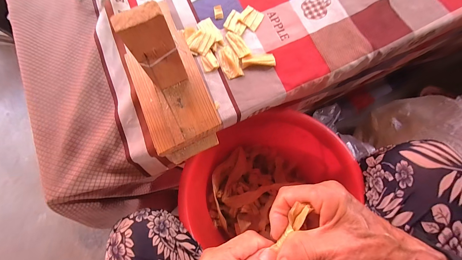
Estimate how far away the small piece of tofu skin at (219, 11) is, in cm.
35.4
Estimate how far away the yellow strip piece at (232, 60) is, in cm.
32.8
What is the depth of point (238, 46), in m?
0.332
